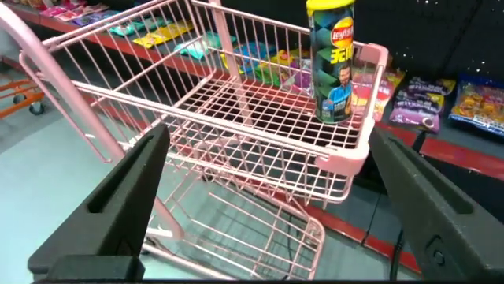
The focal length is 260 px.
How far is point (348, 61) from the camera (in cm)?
40.2
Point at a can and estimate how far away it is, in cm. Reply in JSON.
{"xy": [329, 12], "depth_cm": 35.4}
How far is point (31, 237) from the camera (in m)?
0.983
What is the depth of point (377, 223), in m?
0.872
